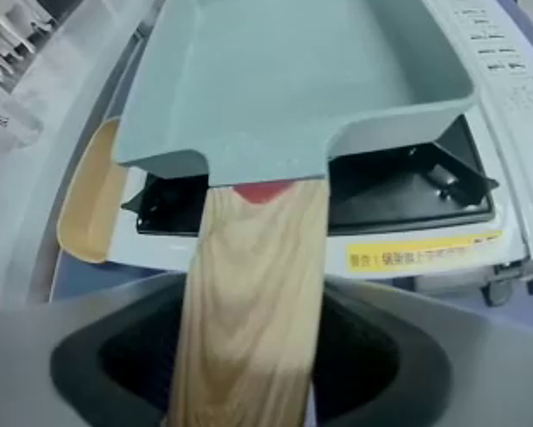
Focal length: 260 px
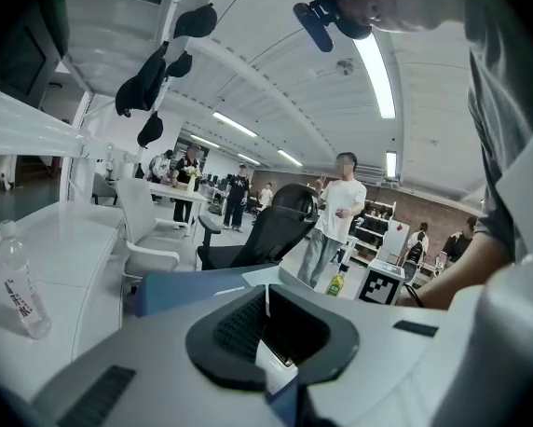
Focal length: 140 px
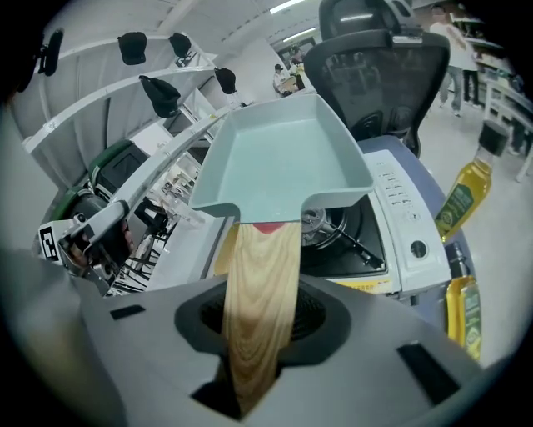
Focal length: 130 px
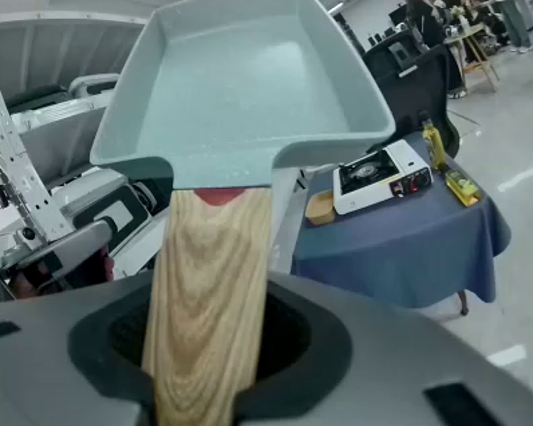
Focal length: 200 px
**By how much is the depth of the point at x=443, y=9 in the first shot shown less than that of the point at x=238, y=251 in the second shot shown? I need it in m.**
1.053 m

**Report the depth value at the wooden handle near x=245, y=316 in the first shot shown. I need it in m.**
About 0.087 m

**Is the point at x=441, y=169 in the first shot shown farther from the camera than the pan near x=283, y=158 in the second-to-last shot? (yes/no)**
No

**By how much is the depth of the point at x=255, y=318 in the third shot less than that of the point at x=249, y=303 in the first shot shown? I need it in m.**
0.025 m

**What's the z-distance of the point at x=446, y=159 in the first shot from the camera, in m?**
About 0.120 m

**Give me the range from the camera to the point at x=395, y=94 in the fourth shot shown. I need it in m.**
About 0.813 m

